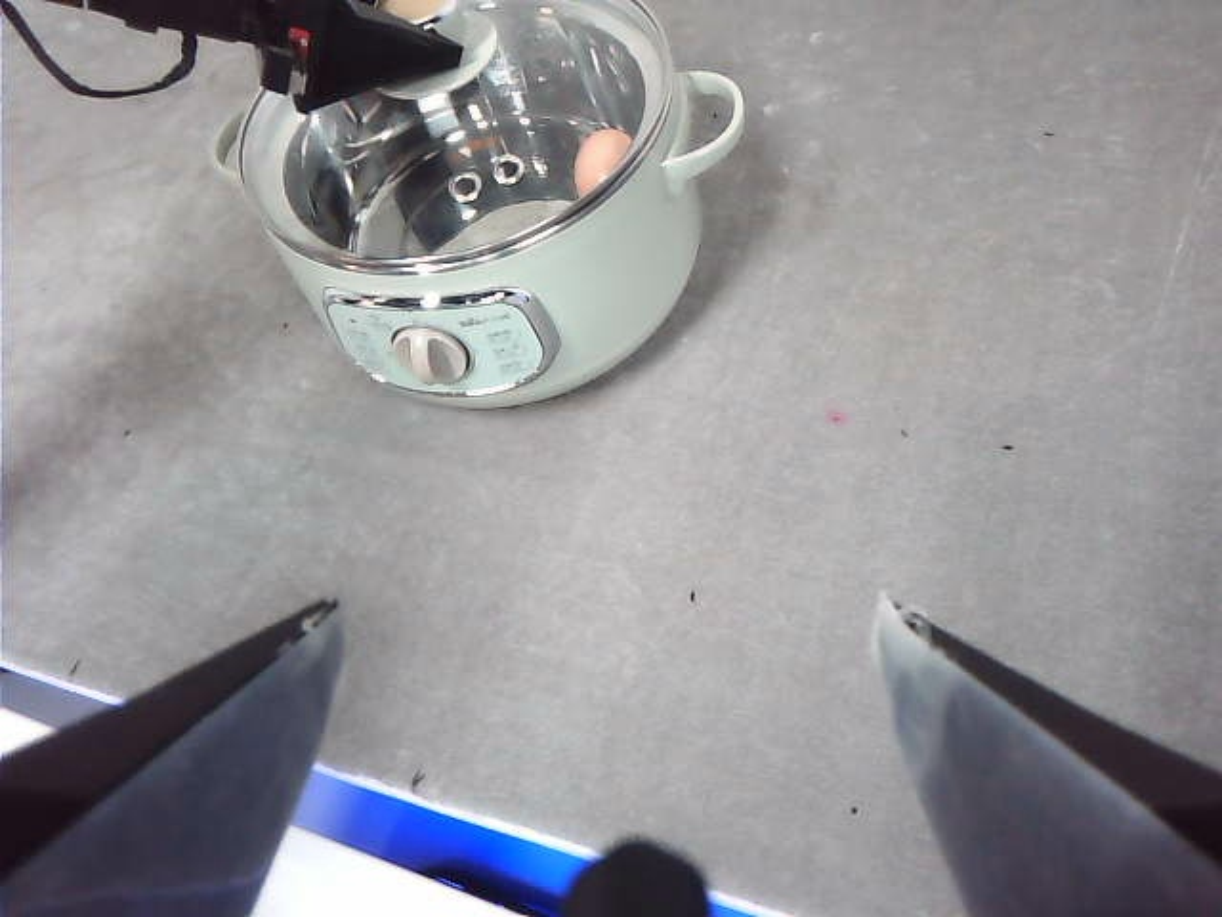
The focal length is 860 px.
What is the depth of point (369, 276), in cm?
41.5
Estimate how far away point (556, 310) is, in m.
0.438
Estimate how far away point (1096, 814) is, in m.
0.085
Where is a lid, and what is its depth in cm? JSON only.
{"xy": [516, 115], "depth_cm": 53.4}
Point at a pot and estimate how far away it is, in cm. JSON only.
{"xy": [516, 268], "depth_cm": 41.1}
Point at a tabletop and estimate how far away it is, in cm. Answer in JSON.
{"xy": [860, 440], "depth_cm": 47.2}
